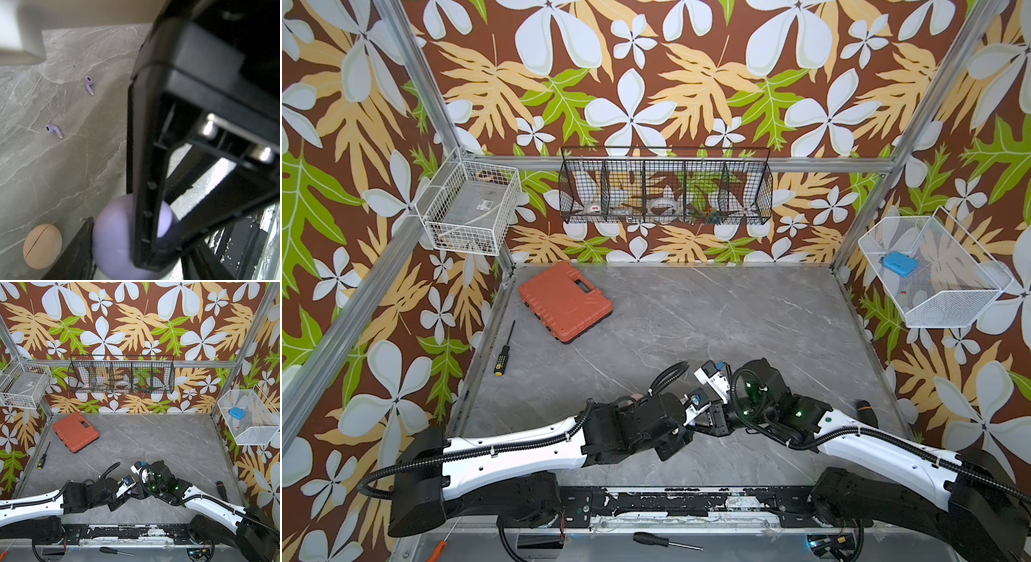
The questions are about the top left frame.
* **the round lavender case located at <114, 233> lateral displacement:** Left 11 mm.
